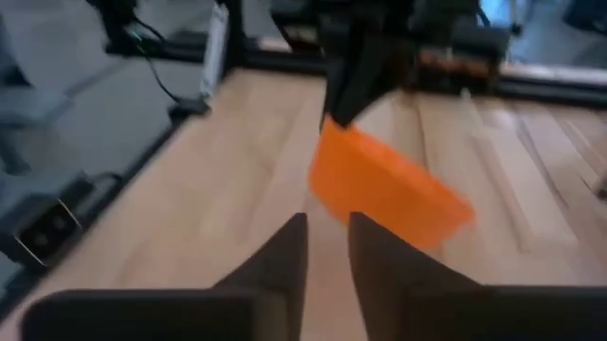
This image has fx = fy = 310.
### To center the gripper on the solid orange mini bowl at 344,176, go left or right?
Right, as far as I can tell.

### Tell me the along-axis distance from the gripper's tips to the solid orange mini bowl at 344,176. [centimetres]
About 6.8 centimetres.

